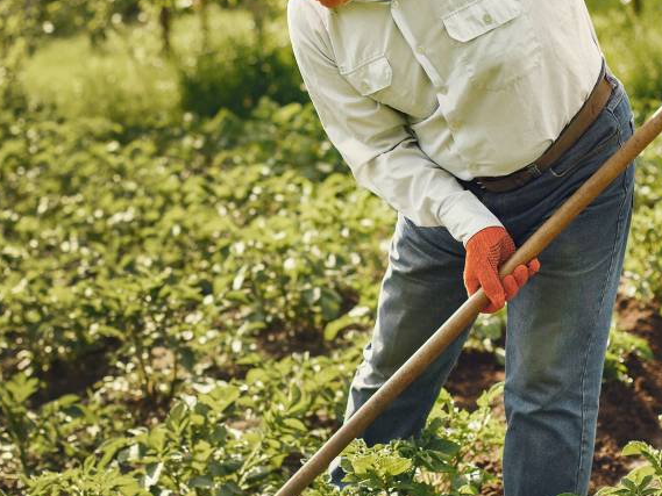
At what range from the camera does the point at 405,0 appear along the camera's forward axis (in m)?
2.72

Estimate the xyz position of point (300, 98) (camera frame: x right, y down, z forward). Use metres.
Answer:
(-0.19, -0.96, 7.99)

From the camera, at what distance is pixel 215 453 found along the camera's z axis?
11.3 ft

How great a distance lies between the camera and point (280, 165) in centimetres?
643

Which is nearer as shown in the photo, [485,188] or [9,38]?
[485,188]

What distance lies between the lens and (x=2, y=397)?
156 inches

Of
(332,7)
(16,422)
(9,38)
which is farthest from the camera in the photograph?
(9,38)

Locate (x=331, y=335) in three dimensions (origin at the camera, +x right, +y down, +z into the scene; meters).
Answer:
(0.00, 0.29, 4.09)

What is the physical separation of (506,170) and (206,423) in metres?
1.19

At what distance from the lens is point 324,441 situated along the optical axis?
12.1ft

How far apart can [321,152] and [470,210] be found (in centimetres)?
337

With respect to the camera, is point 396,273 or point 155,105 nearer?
point 396,273

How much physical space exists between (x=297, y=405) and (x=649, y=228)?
1.79 meters

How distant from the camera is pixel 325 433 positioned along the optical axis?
378cm

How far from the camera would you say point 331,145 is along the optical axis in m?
6.50

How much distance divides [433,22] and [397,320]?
2.64ft

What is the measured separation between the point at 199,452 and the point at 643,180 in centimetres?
277

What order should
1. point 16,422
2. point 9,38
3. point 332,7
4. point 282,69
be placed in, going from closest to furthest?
point 332,7 → point 16,422 → point 282,69 → point 9,38

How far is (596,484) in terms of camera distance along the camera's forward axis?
373 cm

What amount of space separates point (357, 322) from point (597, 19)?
15.7 feet

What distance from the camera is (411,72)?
2.84 metres

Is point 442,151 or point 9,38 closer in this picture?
point 442,151

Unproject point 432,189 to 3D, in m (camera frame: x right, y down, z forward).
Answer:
(0.23, -0.13, 2.89)
